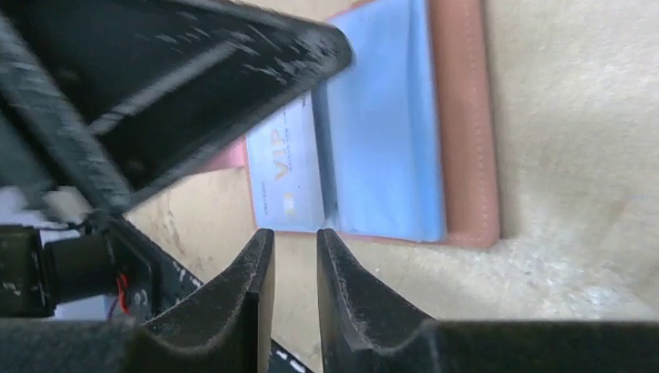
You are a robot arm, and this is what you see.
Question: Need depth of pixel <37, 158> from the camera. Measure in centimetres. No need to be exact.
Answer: About 12 centimetres

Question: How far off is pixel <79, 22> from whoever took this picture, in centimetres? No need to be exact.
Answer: About 13 centimetres

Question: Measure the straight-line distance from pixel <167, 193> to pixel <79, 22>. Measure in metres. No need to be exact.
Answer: About 0.28 metres

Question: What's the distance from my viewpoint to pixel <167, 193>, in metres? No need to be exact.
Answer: About 0.39 metres

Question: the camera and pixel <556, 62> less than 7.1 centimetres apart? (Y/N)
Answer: N

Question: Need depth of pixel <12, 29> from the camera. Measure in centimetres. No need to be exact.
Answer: About 11 centimetres

